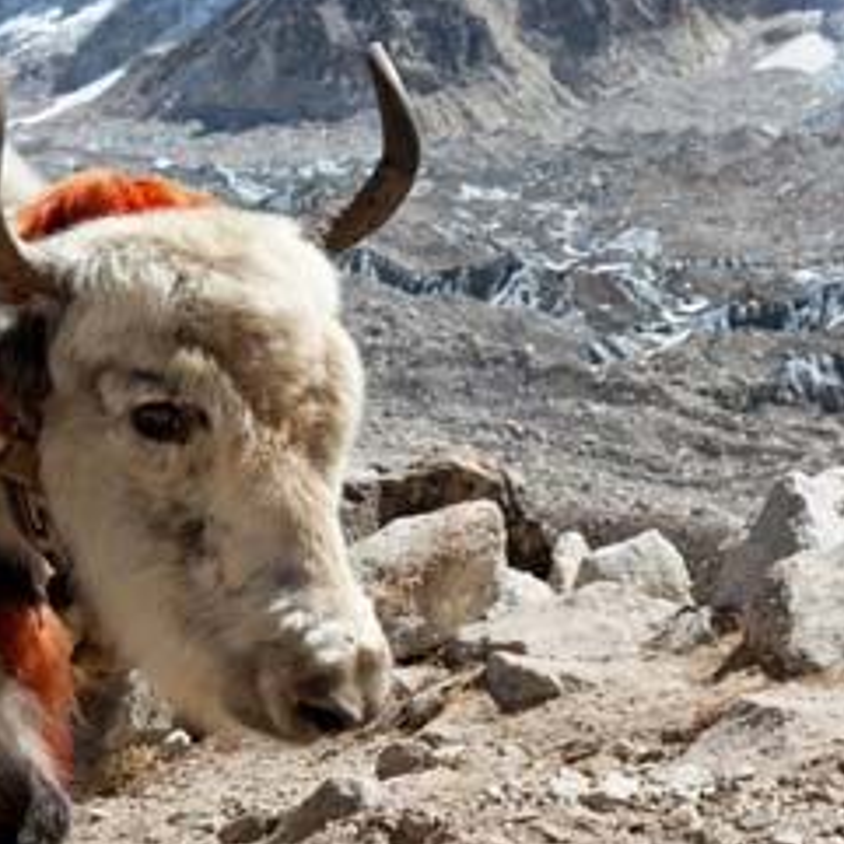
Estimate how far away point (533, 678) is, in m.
4.93
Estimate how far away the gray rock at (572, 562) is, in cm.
794.3
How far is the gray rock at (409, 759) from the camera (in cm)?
455.9
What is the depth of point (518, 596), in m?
6.86
